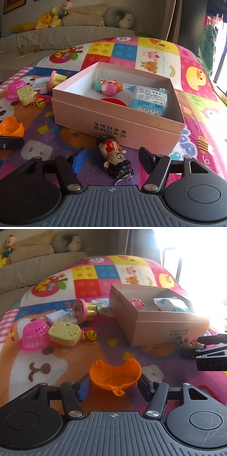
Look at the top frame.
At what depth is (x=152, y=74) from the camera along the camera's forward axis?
12.29 inches

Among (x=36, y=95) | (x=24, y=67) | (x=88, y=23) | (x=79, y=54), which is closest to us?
(x=36, y=95)

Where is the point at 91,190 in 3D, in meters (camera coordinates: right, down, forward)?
(-0.010, 0.036, 0.053)

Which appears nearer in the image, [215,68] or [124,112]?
[124,112]

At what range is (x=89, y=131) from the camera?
0.20 meters

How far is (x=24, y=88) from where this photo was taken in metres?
0.25

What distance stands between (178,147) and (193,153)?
3.3 centimetres

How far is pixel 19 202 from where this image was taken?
3.5cm

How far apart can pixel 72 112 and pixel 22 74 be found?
0.37 metres

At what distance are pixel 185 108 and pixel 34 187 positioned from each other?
376mm

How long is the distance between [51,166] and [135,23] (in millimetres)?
1455

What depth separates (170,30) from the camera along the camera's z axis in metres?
0.68

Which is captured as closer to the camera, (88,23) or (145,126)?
(145,126)

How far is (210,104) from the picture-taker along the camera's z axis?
41.0 cm

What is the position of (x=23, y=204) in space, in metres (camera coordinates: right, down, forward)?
(-0.038, 0.038, 0.034)

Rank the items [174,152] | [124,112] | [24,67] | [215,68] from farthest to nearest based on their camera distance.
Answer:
1. [215,68]
2. [24,67]
3. [174,152]
4. [124,112]

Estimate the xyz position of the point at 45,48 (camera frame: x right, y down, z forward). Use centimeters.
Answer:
(-78.5, -76.5, 121.6)

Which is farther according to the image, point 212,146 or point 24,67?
point 24,67

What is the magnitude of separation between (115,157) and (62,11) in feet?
5.60

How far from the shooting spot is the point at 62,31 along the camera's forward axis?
1.11m

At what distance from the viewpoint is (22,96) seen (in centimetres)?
23.2

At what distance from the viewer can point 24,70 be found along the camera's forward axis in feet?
1.33

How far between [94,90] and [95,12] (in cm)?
123.3
